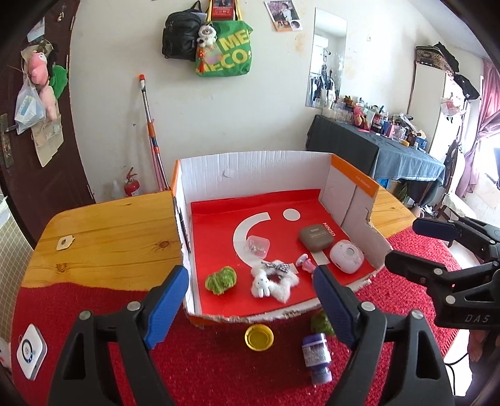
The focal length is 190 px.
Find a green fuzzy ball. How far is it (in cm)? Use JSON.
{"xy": [220, 280], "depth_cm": 20.4}
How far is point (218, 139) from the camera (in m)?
1.186
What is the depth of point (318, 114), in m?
1.177
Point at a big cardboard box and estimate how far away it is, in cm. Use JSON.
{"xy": [250, 165], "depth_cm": 30.2}
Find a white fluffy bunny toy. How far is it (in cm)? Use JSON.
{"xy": [275, 281], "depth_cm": 21.6}
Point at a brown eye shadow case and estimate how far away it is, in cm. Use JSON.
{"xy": [317, 237], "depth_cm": 27.0}
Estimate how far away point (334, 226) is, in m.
0.315
